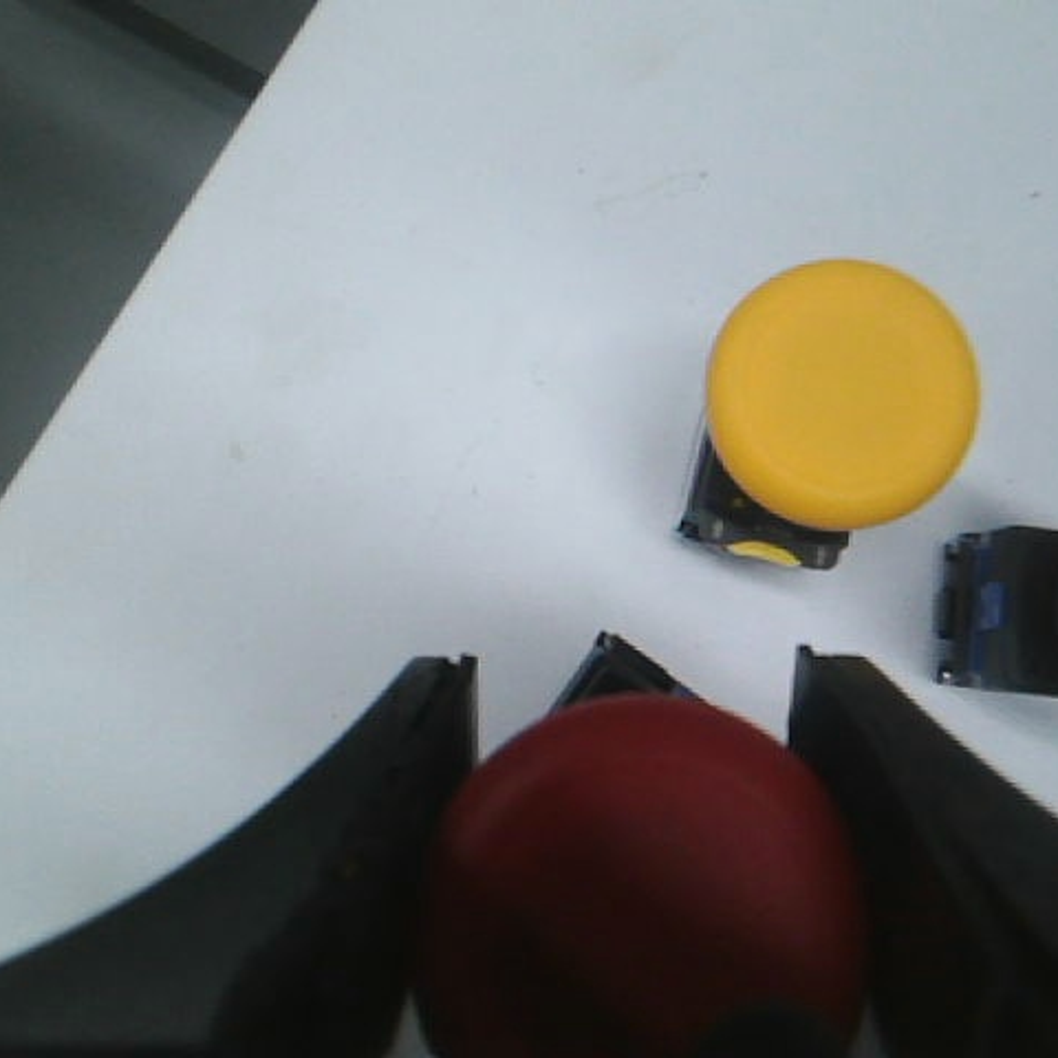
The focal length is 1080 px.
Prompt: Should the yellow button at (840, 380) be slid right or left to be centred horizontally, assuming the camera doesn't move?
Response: left

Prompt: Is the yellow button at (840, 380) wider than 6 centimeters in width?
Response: no

